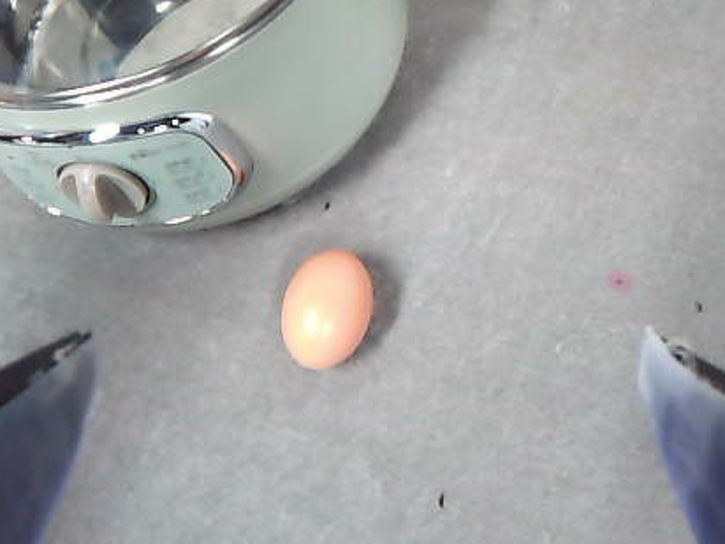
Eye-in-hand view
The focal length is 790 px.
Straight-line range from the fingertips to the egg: 9.3 inches.
